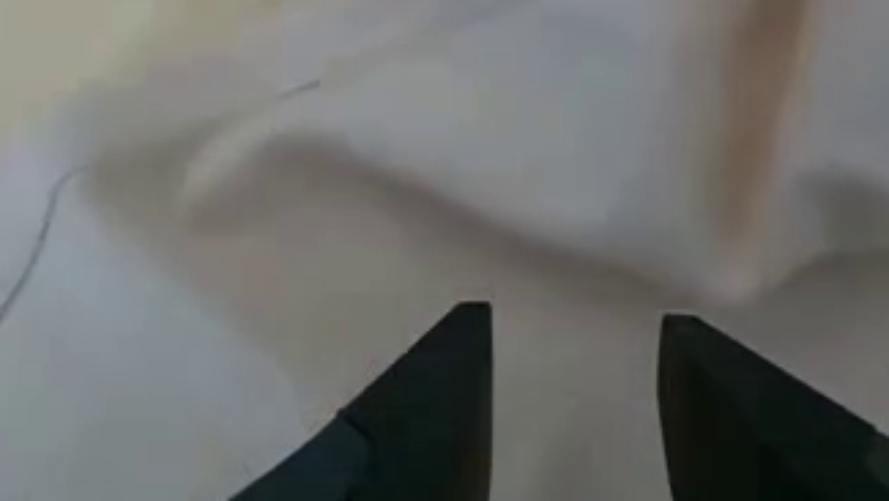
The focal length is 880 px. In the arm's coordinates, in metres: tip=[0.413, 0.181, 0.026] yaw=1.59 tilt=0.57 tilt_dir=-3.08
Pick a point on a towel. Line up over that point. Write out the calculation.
Towel: pixel (578, 286)
Spot straight below the gripper: (571, 347)
Error right in the picture ≈ 0.001 m
Error up in the picture ≈ 0.010 m
Picture right, in the arm's axes = (cos(yaw), sin(yaw)) = (cos(1.59), sin(1.59)) = (-0.019, 1.000)
Picture up, in the arm's axes = (-sin(yaw), cos(yaw)) = (-1.000, -0.019)
Move = error right * picture right + error up * picture up = 0.001 * (-0.019, 1.000) + 0.010 * (-1.000, -0.019) = (-0.010, 0.001) m
Target = tip + move = (0.413, 0.181) + (-0.010, 0.001) = (0.403, 0.182) m
Distance to move = sqrt((-0.010)^2 + 0.001^2) = 0.010 m
Already lined up (within 0.02 m)? 0.010 < 0.02, so yes
